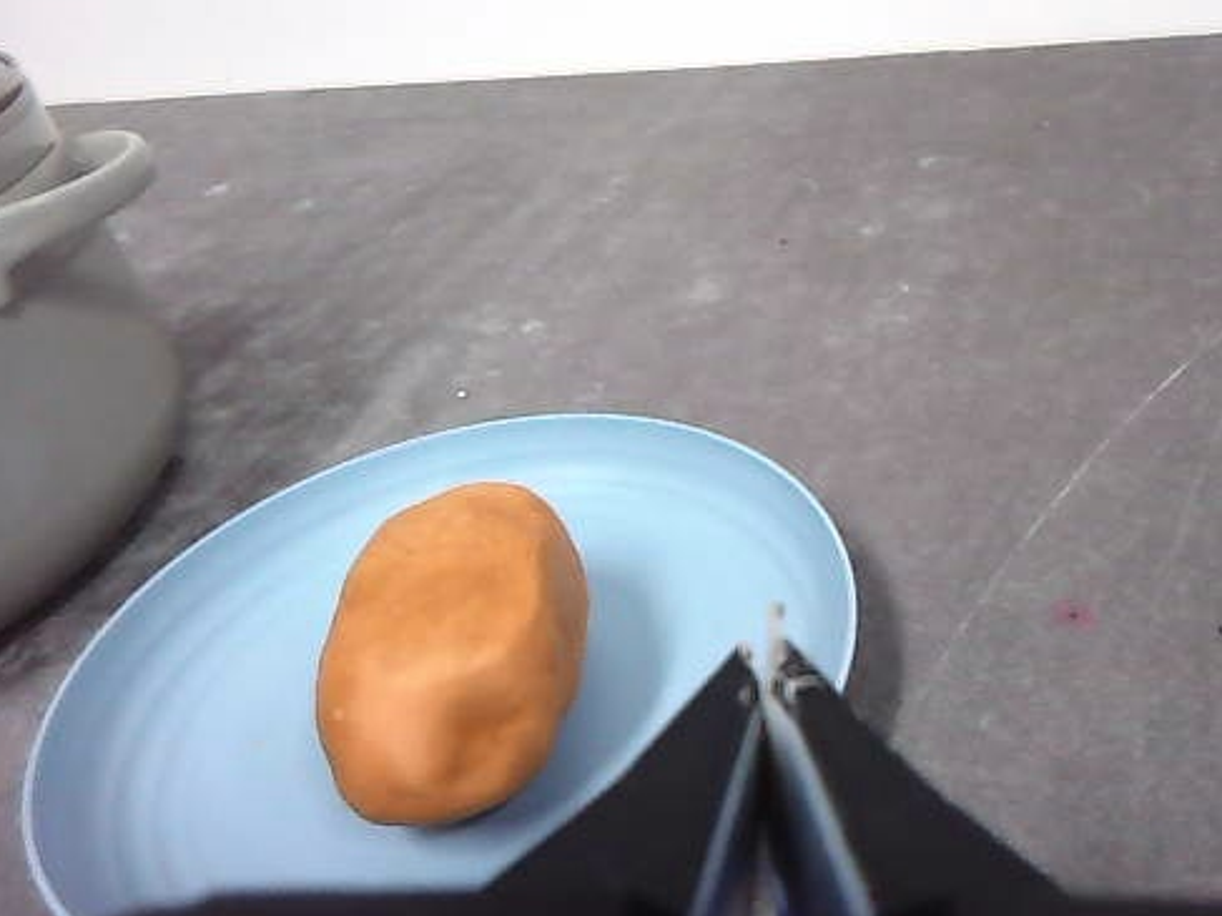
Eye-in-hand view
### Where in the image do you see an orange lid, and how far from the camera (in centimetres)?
This image doesn't seem to have an orange lid in it.

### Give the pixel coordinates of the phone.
I don't see a phone.

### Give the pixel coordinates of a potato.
<452, 648>

